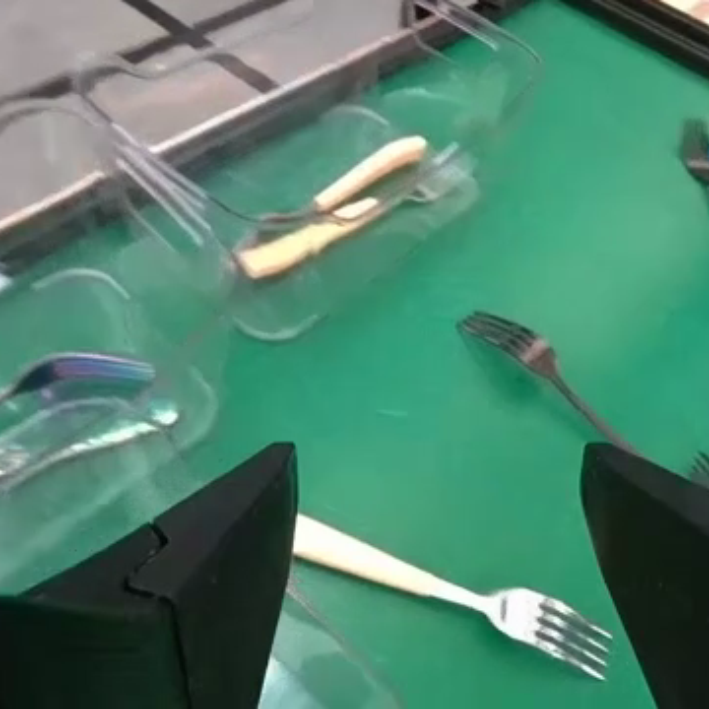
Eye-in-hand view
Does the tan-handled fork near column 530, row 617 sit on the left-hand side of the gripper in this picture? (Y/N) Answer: N
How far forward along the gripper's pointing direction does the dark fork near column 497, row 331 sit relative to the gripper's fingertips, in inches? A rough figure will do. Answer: Approximately 11 inches
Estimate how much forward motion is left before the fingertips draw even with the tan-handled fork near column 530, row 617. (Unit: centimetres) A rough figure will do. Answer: Approximately 13 centimetres
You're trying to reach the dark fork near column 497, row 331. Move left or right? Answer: Right
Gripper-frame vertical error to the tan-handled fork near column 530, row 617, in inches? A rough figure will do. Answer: 6 inches down
